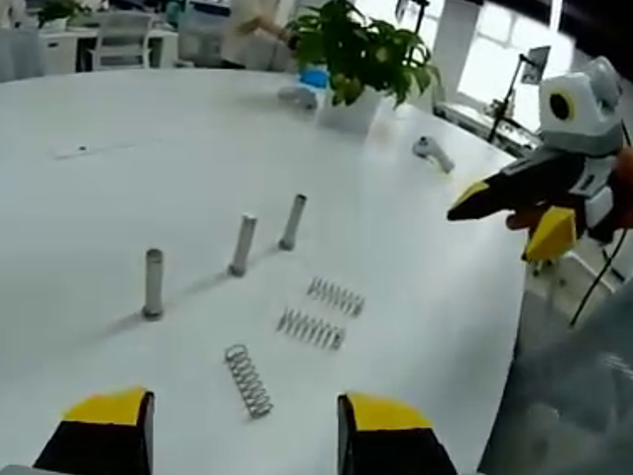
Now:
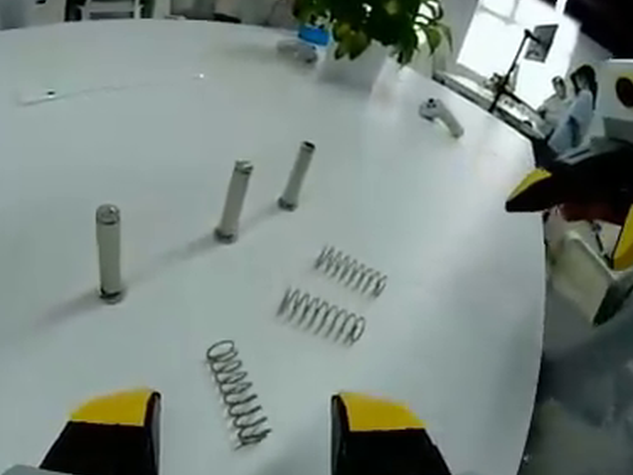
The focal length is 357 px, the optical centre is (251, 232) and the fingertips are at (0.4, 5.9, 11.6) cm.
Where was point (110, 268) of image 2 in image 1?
[154, 294]
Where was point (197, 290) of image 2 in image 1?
[216, 312]
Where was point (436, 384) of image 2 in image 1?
[414, 386]
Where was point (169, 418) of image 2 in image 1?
[179, 420]
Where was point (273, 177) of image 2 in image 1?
[274, 222]
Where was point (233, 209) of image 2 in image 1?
[242, 250]
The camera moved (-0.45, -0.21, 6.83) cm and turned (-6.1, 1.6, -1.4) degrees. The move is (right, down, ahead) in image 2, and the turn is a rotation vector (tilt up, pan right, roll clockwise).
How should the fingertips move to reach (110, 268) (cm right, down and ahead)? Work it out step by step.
Same point in image 1: (154, 294)
Lens distortion: too large to triangulate
Depth by eye ~ 17.1 cm
Right of the camera ~ -7.2 cm
Down from the camera ~ 1.9 cm
Offset = (right, down, depth) - fingertips = (-7.2, 1.9, 17.1) - (0.4, 5.9, 11.6) = (-7.6, -4.0, 5.5) cm
If I closed now, would that point be between the fingertips? no
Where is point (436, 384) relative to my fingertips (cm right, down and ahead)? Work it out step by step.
Same point in image 1: (414, 386)
Lens distortion: too large to triangulate
Depth by eye ~ 18.9 cm
Right of the camera ~ 11.7 cm
Down from the camera ~ 9.7 cm
Offset = (right, down, depth) - fingertips = (11.7, 9.7, 18.9) - (0.4, 5.9, 11.6) = (11.3, 3.8, 7.3) cm
If I closed now, would that point be between the fingertips? no
